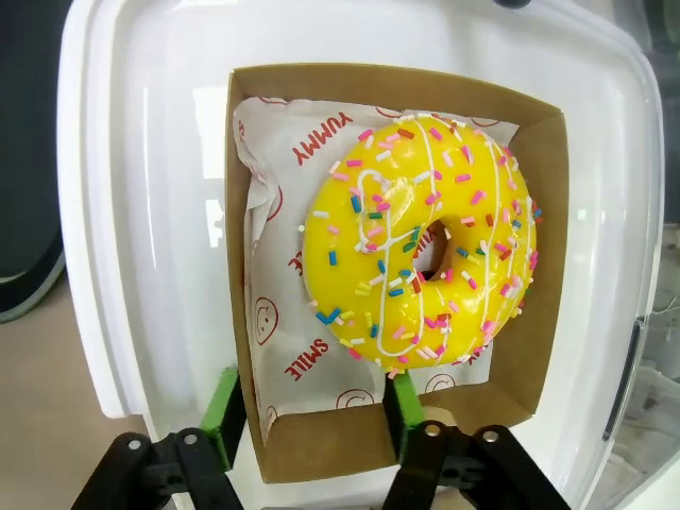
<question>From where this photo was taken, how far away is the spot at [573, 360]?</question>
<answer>0.198 m</answer>
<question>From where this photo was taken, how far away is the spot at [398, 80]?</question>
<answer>0.115 m</answer>
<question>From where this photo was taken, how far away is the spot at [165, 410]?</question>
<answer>0.154 m</answer>
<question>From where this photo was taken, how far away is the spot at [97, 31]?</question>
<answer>0.113 m</answer>
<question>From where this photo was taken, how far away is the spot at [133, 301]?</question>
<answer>0.139 m</answer>
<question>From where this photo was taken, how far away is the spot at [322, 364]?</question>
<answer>0.154 m</answer>
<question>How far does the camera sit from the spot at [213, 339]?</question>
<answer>0.152 m</answer>
